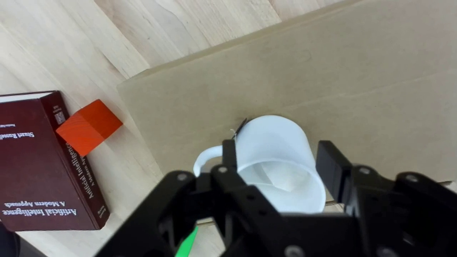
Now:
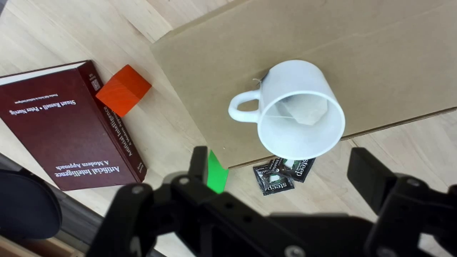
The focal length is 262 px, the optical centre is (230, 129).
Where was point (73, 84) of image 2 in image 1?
[33, 115]
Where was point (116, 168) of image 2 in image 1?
[73, 211]
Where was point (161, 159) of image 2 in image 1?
[127, 203]
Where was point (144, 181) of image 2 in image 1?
[103, 227]
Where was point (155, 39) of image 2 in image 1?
[130, 76]
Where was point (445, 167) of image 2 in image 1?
hidden
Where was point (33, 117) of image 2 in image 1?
out of view
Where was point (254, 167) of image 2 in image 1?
hidden
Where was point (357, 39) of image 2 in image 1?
[343, 100]
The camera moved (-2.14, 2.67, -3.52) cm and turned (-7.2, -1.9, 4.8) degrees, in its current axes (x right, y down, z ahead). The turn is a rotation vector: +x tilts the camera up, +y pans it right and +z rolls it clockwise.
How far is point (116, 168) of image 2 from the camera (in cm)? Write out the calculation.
Same point in image 1: (73, 211)
Lens distortion: small
Corrected for the turn = (73, 211) rotated by (7.2, 1.9, -4.8) degrees = (95, 187)
Shift in x = 95 - 116 = -21 px
Pixels from centre = 95 - 230 = -135 px
Depth = (focal length * move right - pixels from centre * move ahead) / shift = (262 * (-2.14) - (-135) * (-3.52)) / (-21) = (-560.68 - 475.2) / (-21) = -1035.88 / (-21) = 49.3 cm
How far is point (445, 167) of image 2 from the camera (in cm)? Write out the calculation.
Same point in image 1: hidden, so can't triangulate
Depth by eye ≈ 46.7 cm
